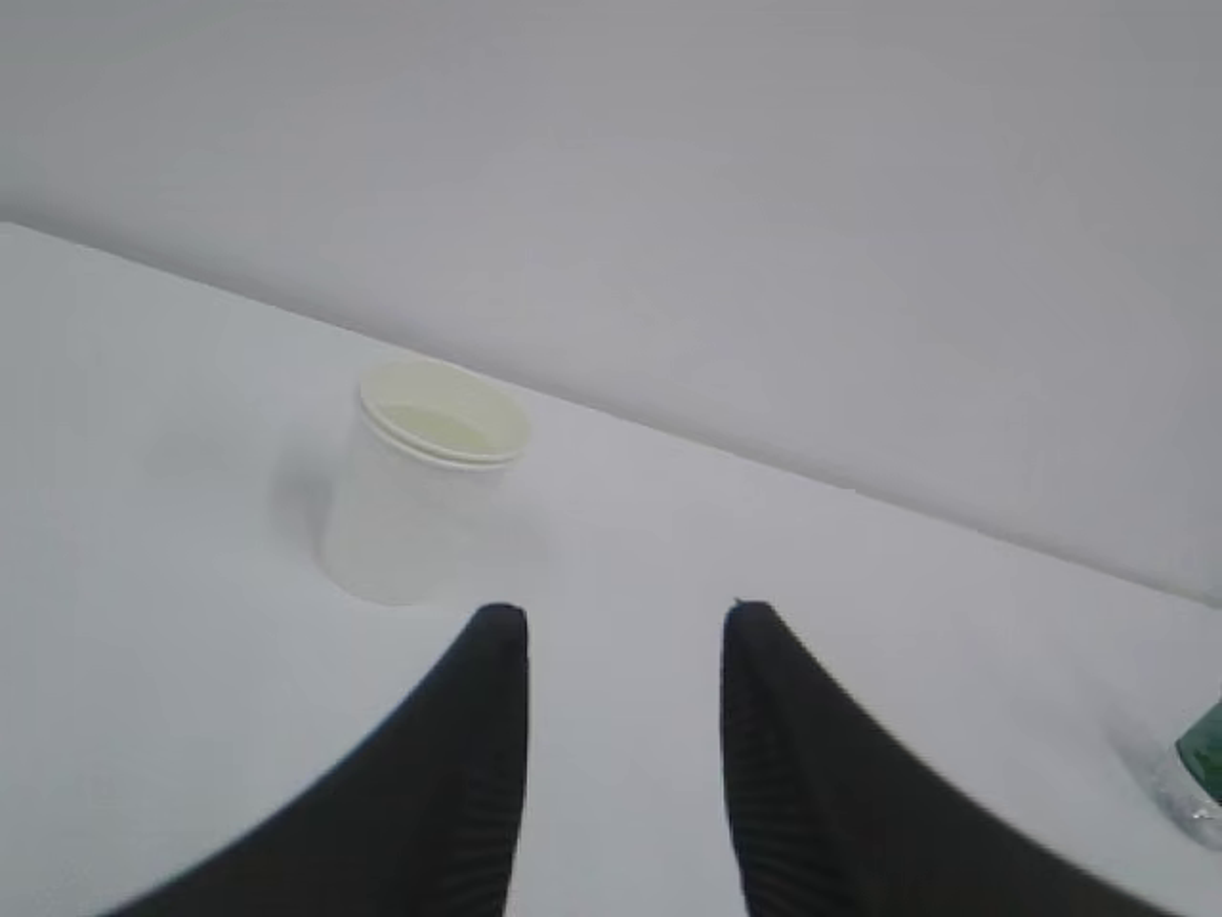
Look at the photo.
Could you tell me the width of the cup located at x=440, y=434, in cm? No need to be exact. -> 6 centimetres
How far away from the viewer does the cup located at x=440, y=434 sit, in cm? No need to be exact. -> 39 centimetres
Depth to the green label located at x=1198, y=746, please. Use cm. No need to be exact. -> 55 centimetres
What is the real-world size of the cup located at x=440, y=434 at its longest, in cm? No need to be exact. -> 11 centimetres
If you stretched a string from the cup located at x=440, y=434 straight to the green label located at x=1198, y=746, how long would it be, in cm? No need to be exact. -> 48 centimetres
